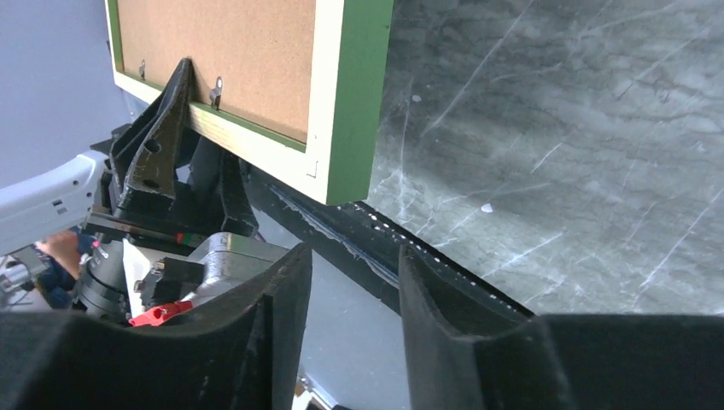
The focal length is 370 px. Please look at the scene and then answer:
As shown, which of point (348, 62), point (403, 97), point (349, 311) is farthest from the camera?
point (349, 311)

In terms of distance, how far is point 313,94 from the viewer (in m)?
0.13

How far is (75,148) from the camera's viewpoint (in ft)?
2.26

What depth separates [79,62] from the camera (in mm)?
631

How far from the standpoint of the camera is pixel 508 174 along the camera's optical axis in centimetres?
28.0

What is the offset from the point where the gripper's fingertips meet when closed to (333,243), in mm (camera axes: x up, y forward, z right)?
(-31, 316, -39)

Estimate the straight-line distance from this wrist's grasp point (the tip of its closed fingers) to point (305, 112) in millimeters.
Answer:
59

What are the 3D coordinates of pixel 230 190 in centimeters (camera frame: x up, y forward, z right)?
(0.7, 22.0, -8.3)

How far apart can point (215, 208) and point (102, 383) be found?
0.19 metres

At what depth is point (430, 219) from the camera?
35.1 cm

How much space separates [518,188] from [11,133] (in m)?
0.78

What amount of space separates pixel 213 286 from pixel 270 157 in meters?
0.06

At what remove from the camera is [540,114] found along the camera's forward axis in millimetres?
245

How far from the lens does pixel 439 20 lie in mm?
261

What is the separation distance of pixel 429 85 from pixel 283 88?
157 millimetres

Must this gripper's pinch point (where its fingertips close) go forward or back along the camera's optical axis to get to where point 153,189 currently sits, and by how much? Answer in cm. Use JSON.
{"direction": "forward", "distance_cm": 3.3}

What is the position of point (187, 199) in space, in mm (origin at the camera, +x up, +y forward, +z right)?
(2, 226, -111)

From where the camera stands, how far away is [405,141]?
32.9 centimetres

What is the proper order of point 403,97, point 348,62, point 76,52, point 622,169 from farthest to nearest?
point 76,52 > point 403,97 > point 622,169 > point 348,62

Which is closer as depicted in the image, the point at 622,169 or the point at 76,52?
the point at 622,169

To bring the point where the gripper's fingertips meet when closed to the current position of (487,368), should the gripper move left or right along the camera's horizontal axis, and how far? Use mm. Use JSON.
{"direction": "right", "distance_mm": 19}

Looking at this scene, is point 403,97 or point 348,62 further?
point 403,97

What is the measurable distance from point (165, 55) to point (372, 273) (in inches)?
11.84

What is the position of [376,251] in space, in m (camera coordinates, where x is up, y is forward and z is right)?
(-0.055, 0.424, 0.009)

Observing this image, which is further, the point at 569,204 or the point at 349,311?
the point at 349,311

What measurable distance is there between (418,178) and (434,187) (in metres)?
0.02

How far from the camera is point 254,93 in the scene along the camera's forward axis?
0.18m
